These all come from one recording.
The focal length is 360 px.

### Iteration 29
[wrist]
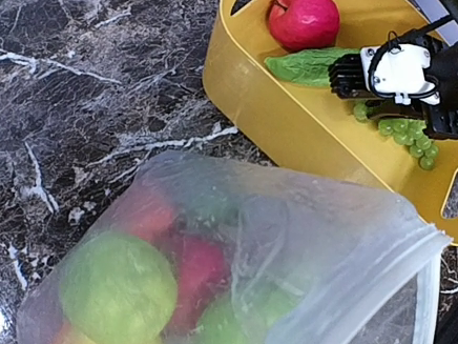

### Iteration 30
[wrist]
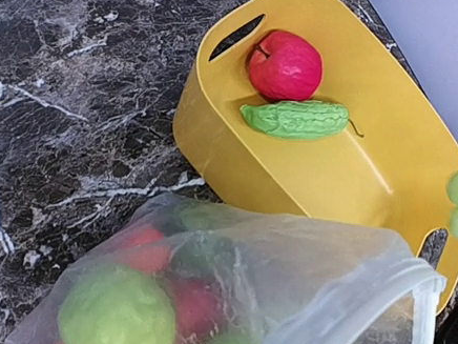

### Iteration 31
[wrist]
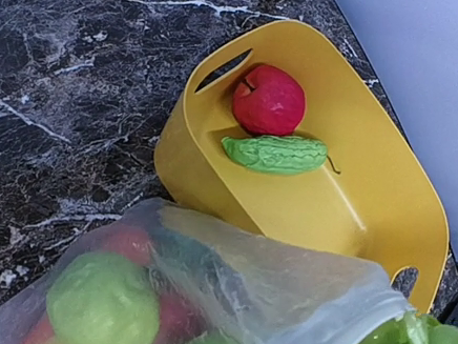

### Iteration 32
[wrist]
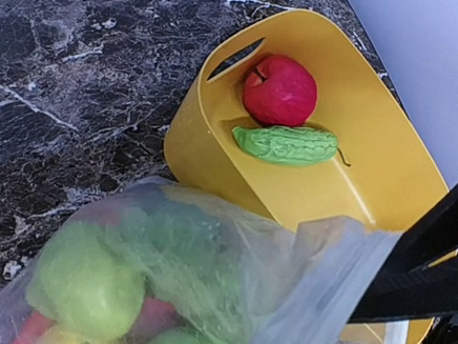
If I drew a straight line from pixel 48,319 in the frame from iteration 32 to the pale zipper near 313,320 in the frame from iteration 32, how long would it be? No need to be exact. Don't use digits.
Eighteen centimetres

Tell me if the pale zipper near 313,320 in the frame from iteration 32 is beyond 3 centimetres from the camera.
Yes

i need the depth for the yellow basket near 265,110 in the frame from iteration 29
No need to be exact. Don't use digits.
Twenty-eight centimetres

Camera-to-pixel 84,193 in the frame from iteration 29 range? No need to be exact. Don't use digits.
Thirty centimetres

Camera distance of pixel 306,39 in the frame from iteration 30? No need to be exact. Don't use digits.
Thirty-seven centimetres

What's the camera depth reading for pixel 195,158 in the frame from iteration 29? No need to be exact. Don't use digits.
Thirty-one centimetres

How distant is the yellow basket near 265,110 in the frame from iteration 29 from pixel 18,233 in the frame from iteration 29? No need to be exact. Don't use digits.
Twenty-three centimetres

